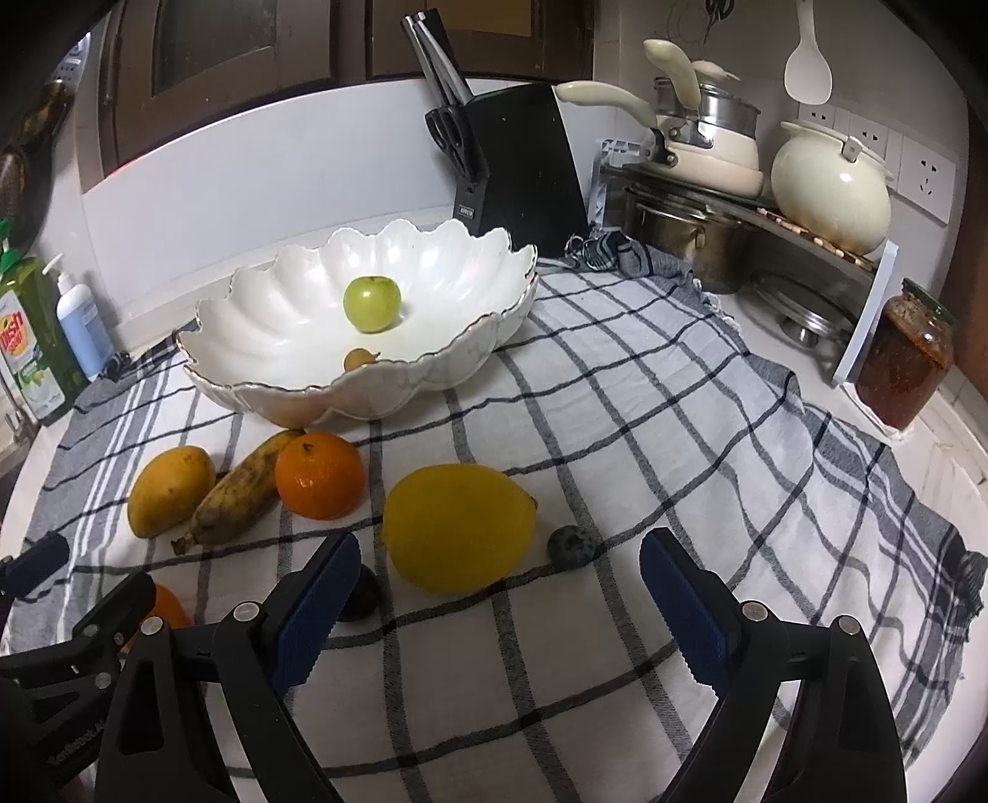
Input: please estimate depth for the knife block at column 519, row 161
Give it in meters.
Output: Approximately 0.336 m.
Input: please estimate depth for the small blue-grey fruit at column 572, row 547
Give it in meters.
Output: Approximately 0.165 m.
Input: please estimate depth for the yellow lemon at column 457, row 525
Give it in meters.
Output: Approximately 0.135 m.
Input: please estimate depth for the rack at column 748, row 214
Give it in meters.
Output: Approximately 0.290 m.
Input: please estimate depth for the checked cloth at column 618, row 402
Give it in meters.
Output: Approximately 0.255 m.
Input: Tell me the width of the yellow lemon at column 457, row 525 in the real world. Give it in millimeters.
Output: Approximately 60 mm.
